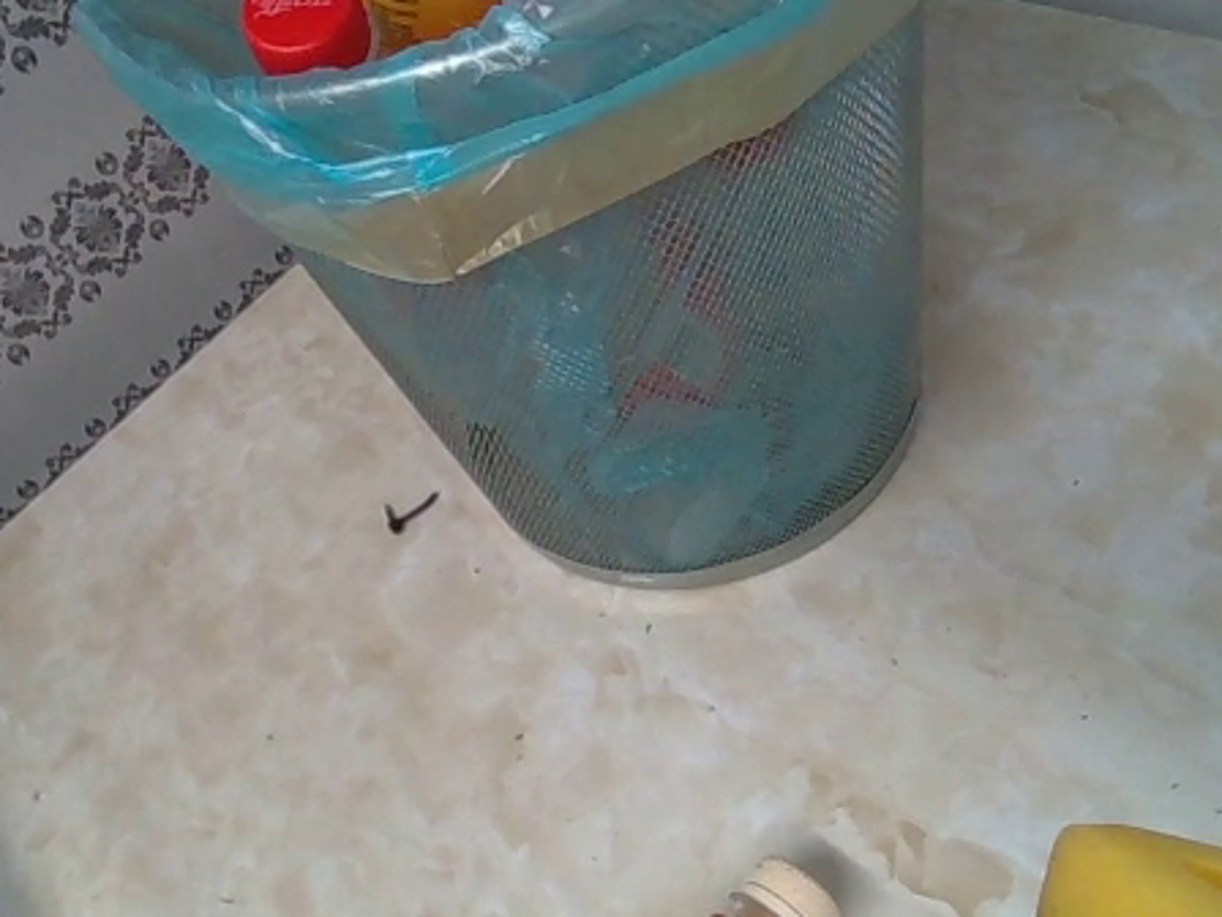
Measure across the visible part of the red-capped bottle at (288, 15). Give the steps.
Physical span ≈ 2.9 cm
Edge pixels: (244, 21), (360, 7)
Apparent span = √((360 - 244)² + (21 - 7)²) = 117 px
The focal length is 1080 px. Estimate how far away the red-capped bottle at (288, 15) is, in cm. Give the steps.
Distance from the camera = focal length · physical span / apparent span = 1080 · 2.9 / 117 = 26.8 cm
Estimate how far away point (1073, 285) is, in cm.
48.1
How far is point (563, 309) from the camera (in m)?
0.313
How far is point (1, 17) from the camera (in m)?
0.582
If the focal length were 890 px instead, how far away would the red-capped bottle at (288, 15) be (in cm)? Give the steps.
Distance from the camera = focal length · physical span / apparent span = 890 · 2.9 / 117 = 22.1 cm
